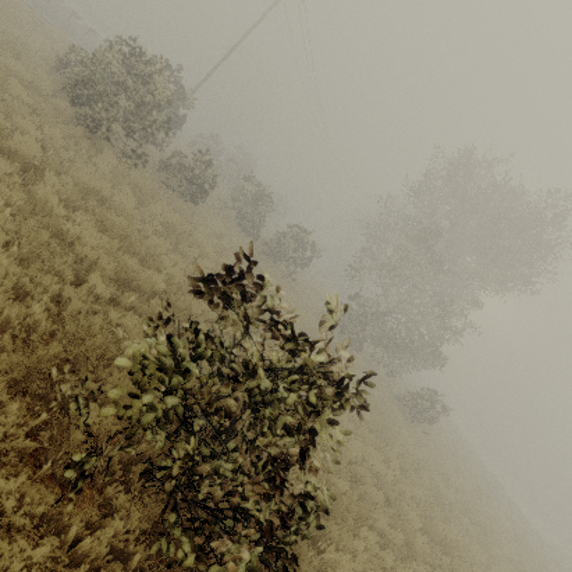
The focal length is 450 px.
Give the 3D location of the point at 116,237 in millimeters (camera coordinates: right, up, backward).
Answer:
(-3496, 954, -9205)

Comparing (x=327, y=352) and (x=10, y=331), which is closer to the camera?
(x=327, y=352)

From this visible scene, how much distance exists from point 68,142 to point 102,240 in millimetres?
5375

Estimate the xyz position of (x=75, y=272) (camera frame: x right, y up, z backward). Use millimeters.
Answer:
(-3291, 188, -6925)

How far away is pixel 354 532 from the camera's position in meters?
7.91

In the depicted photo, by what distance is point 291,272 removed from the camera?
29149 mm

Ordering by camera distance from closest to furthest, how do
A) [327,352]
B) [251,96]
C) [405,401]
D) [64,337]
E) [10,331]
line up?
[327,352] < [10,331] < [64,337] < [405,401] < [251,96]

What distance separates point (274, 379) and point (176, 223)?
10273mm

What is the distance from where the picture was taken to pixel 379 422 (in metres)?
16.4

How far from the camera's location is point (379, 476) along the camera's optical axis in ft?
36.5

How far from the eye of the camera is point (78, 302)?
19.8ft

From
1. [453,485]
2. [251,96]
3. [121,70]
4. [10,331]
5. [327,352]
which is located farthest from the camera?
[251,96]

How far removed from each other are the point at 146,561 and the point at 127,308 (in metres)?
4.62

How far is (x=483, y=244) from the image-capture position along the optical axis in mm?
25681

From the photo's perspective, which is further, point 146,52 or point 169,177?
point 169,177

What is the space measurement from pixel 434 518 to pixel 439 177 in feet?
65.9

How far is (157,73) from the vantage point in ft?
47.1

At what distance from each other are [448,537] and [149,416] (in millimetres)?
11625

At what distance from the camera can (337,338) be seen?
76.9 feet

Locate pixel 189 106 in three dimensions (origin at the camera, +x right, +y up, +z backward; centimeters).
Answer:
(-419, 763, -2020)

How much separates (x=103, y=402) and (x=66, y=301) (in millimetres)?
2122

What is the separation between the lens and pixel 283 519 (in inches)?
129

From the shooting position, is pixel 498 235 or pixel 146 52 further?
pixel 498 235
